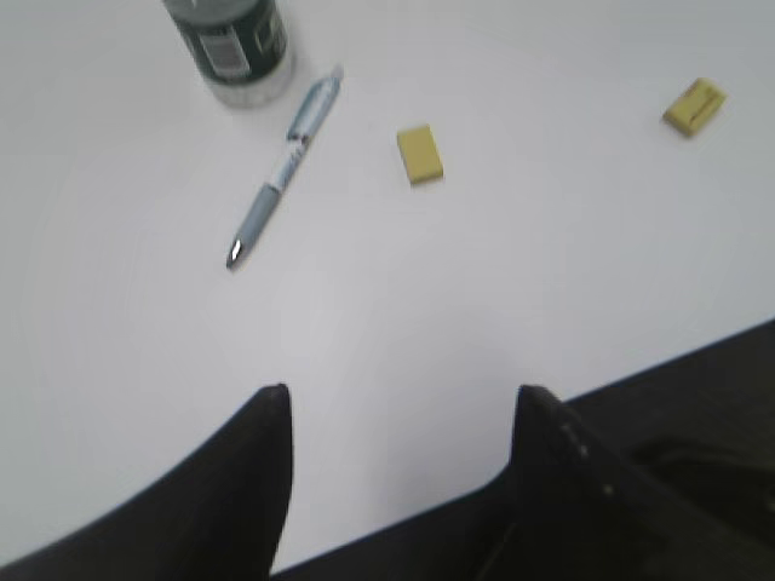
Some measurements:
Counting pixel columns from the left edge, does the bottle at (235, 39) come after the middle column? -> No
Judged from the camera's view, is the sentence 'the grey-blue pen at (321, 97) is not on the gripper's left' false or true? -> False
Would a small pan to the right move the bottle at (235, 39) closer to the edge of the picture? -> Yes
